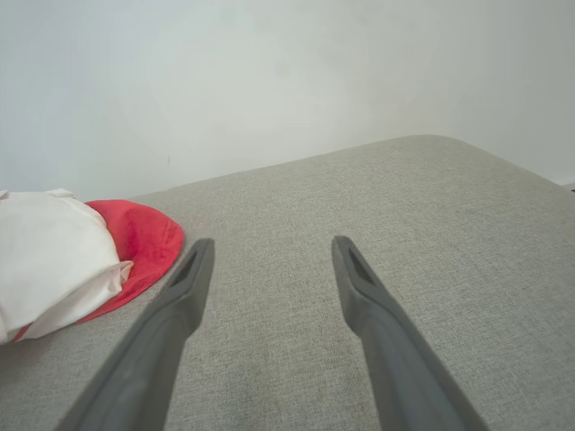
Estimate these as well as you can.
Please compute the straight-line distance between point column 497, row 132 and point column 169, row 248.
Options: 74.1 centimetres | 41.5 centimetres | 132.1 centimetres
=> 74.1 centimetres
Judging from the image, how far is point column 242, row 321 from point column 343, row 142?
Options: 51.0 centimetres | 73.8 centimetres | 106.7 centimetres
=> 51.0 centimetres
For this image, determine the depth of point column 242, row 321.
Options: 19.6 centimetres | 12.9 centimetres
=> 19.6 centimetres
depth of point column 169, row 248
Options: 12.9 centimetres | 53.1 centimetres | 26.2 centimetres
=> 26.2 centimetres
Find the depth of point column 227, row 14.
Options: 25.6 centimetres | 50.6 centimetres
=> 50.6 centimetres
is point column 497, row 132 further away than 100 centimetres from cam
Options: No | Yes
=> No
